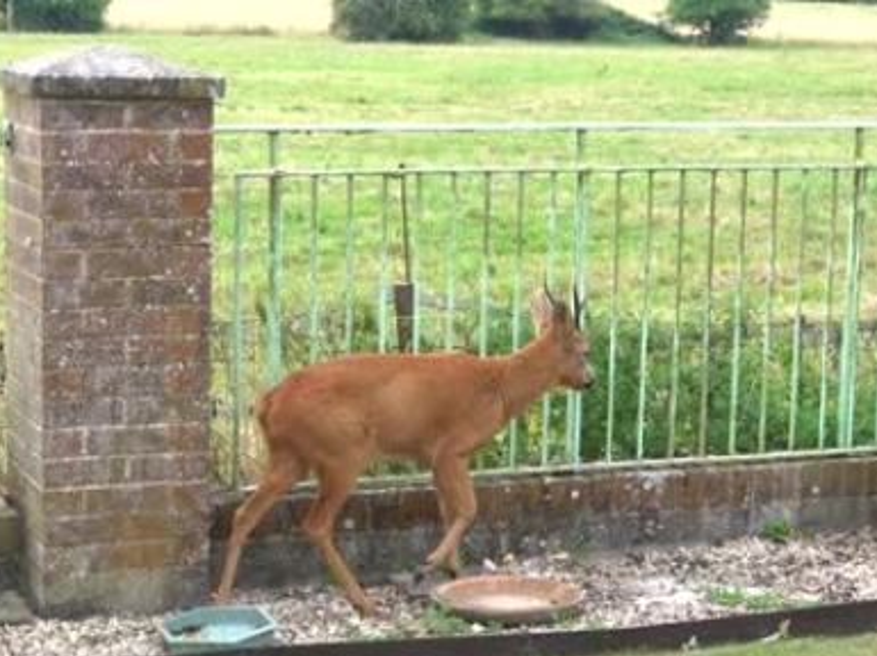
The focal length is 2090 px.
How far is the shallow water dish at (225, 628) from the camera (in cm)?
666.8
